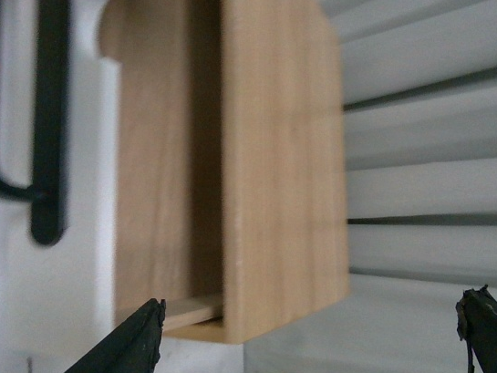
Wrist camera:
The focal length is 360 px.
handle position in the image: (48,117)
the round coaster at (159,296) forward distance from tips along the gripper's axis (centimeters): No round coaster in view
